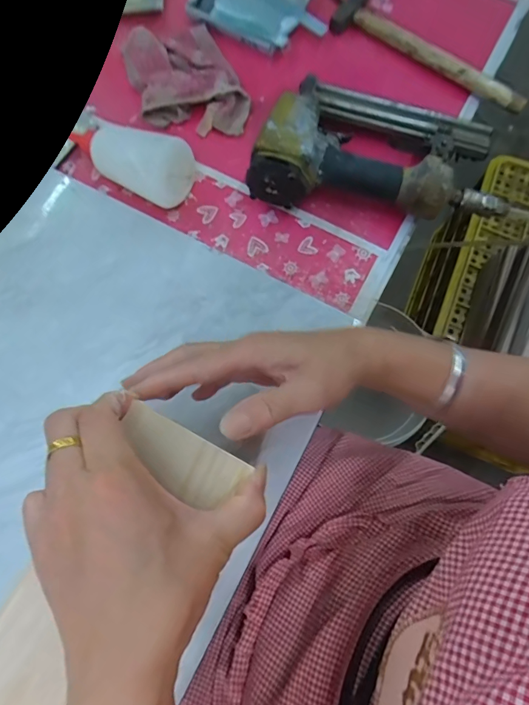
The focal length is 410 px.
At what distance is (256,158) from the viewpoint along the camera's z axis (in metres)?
0.385

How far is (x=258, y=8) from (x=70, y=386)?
1.710ft

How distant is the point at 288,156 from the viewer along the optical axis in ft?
1.244

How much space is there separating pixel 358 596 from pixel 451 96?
22.25 inches

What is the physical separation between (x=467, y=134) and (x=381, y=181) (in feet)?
0.431

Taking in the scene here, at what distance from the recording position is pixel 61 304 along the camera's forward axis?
392 mm

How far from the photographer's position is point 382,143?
17.28 inches

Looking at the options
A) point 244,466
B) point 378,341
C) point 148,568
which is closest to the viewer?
point 148,568

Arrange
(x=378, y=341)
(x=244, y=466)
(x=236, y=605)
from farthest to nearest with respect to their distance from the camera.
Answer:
(x=236, y=605), (x=378, y=341), (x=244, y=466)

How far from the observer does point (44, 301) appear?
0.393 meters

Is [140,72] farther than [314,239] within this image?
Yes

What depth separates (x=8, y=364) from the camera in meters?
0.377

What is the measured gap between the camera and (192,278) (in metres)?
0.403

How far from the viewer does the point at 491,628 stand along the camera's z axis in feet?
0.594

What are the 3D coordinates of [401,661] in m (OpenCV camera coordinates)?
(0.084, 0.190, 0.253)

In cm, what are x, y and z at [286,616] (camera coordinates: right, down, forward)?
(2.0, 25.1, 39.0)

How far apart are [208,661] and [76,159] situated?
556 mm

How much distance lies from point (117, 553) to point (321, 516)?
0.281 meters

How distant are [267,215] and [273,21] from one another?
10.94 inches

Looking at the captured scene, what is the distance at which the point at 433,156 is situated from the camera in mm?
420

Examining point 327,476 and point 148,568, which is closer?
point 148,568

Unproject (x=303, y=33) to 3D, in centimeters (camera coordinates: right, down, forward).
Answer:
(4.7, -38.7, 49.8)
